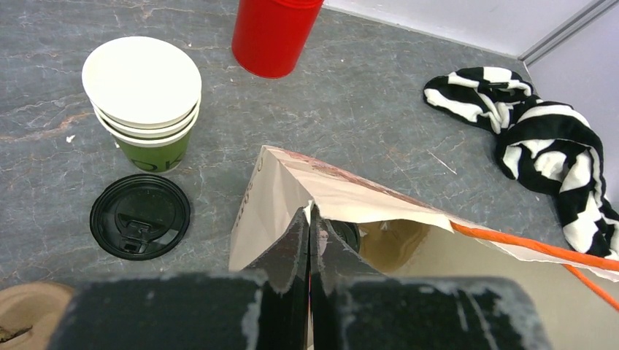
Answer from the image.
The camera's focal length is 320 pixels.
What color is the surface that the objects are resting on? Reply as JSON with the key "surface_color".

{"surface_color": "gray"}

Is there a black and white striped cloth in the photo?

Yes, there is.

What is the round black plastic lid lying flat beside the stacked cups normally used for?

Covering a drink cup

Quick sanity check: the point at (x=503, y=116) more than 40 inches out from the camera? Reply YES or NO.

NO

